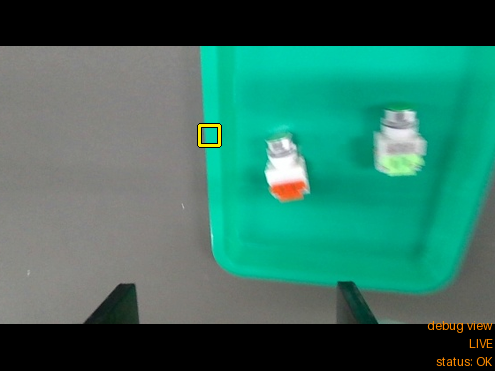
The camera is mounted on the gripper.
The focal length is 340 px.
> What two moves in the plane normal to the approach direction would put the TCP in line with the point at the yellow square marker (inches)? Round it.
It needs 1 in left and 3 in up.
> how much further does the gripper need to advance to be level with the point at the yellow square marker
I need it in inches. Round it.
I'd say 7 in.
